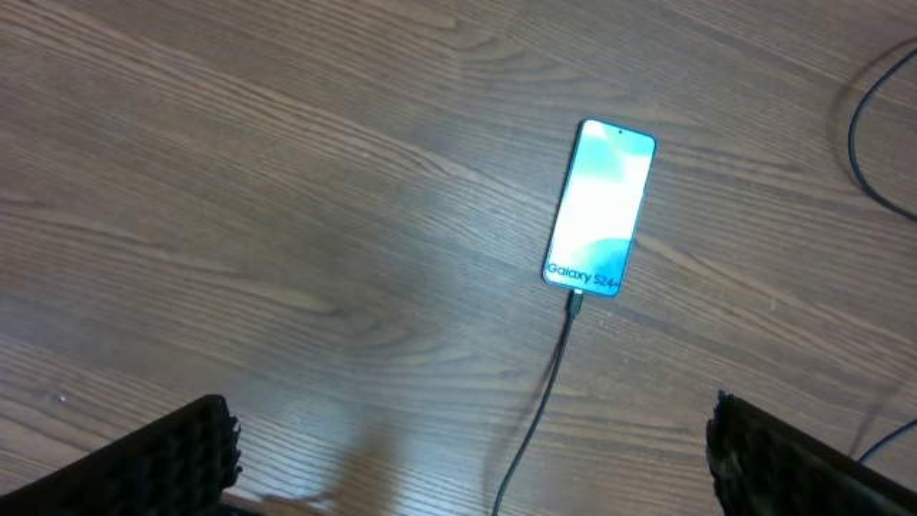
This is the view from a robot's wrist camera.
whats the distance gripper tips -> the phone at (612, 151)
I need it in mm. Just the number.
390

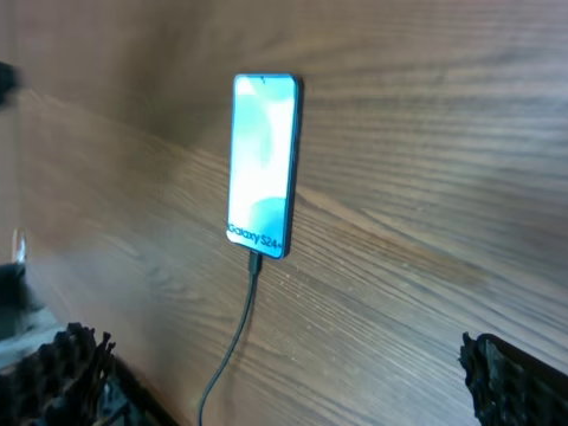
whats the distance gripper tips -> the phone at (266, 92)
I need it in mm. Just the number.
270

